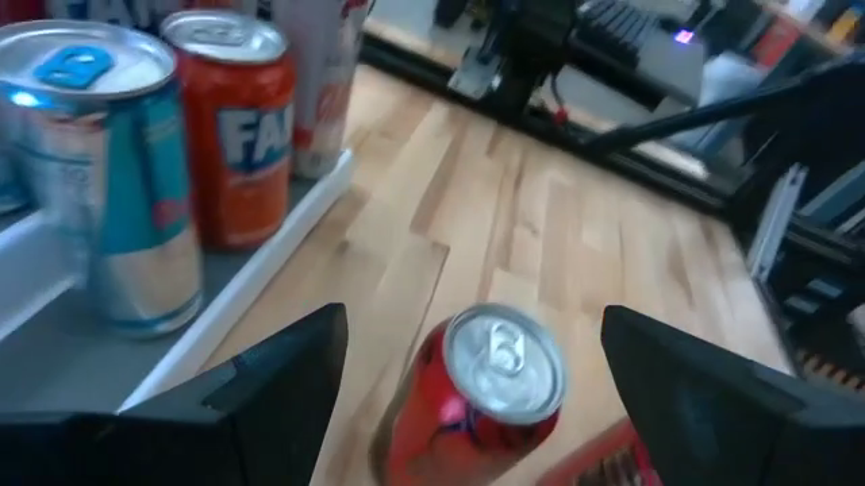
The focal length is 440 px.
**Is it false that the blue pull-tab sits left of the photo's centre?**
no

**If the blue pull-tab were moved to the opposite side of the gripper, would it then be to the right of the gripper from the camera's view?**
yes

